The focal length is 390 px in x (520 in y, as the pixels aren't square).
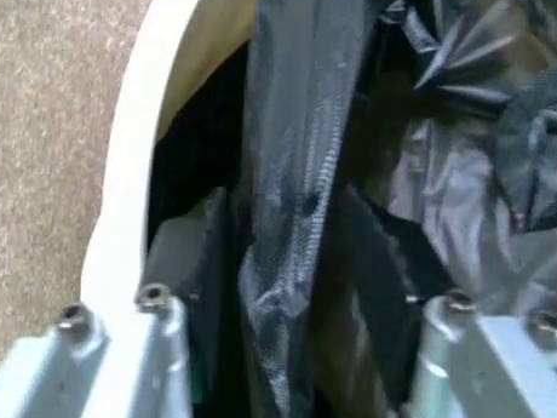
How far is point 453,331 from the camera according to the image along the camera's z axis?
0.085 meters

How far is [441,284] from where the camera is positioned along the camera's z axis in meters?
0.096

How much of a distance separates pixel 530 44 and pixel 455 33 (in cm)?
3.6

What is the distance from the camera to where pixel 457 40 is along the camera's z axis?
0.656ft

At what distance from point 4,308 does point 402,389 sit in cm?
31.7

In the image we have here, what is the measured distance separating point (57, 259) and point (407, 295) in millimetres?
316

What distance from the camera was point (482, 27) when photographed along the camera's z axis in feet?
0.654

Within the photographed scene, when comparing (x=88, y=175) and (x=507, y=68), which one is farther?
(x=88, y=175)

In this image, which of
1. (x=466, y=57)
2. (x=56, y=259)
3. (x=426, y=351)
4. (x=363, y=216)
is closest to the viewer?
(x=426, y=351)

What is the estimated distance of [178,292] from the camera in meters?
0.089

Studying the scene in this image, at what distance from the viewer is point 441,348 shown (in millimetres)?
87

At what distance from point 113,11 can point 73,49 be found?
5.2cm

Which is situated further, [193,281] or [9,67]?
[9,67]

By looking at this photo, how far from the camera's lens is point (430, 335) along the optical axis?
0.088 meters

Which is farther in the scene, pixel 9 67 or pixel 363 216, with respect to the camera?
pixel 9 67

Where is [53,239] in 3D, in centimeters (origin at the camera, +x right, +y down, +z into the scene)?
(-19.1, 1.9, 32.2)

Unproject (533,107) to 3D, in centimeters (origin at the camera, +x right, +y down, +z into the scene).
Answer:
(12.5, -3.7, 20.0)

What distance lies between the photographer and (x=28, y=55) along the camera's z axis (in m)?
0.331

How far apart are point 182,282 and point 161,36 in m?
0.062

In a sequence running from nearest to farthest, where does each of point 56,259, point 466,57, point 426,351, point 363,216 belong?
point 426,351
point 363,216
point 466,57
point 56,259

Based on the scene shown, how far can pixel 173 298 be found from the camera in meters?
0.087

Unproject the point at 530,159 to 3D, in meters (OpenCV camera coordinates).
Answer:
(0.127, -0.019, 0.205)
